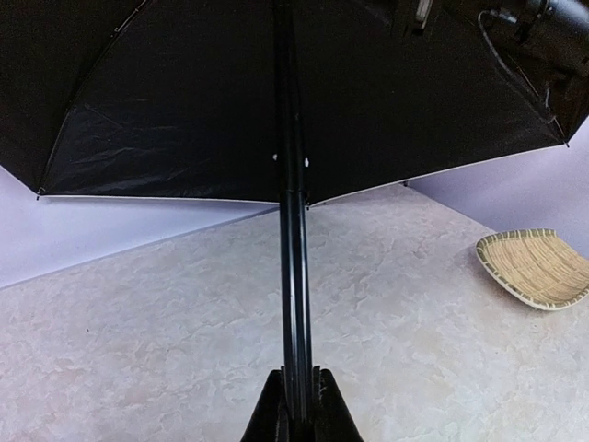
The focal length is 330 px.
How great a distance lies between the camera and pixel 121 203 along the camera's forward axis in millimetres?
469

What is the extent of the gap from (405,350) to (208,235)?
1.137ft

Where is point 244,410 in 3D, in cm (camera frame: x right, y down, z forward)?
(-4.4, 16.4, 24.8)

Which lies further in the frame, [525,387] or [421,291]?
[421,291]

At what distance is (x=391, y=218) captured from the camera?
55.2 centimetres

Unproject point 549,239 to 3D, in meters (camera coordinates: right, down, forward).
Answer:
(0.416, 0.030, 0.418)

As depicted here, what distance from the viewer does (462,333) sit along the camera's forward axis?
0.31 metres

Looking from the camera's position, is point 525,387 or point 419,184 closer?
point 525,387

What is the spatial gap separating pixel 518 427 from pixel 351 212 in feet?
1.43

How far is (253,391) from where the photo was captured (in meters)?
0.27

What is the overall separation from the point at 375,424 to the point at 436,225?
15.07 inches

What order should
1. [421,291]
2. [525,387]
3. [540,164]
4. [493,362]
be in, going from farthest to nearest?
[540,164] → [421,291] → [493,362] → [525,387]

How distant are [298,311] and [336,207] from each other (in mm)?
534

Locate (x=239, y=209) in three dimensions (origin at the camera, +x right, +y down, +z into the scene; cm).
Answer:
(-9.9, -2.2, 57.2)

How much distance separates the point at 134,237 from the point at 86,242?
3.35 inches

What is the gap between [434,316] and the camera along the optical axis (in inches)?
13.37

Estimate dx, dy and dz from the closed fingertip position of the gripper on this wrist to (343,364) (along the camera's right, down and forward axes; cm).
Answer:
(4.5, 8.7, 19.8)

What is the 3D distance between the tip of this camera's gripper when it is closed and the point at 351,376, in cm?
21.4

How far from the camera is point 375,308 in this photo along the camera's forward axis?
0.36m

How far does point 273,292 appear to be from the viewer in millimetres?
391

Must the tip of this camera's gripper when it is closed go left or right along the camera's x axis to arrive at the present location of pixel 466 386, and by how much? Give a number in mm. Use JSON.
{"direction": "right", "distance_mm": 161}

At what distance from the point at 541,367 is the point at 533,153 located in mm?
384

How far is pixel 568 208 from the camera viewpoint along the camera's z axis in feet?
1.39

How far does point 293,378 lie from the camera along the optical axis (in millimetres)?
70

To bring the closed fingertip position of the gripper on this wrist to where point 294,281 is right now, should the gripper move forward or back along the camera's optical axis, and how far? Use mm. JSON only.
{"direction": "back", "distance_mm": 25}

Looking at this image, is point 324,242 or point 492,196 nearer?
point 324,242

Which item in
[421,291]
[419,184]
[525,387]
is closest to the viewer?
[525,387]
